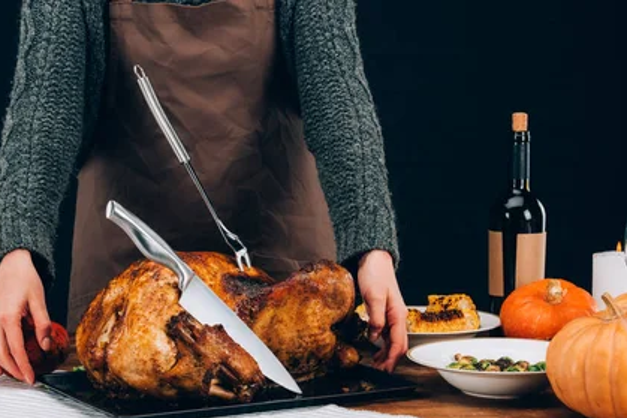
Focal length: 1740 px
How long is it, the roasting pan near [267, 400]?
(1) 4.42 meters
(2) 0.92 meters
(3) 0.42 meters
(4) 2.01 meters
3
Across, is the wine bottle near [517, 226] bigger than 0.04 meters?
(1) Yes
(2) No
1
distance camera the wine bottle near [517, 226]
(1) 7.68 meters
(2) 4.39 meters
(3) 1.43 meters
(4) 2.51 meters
4
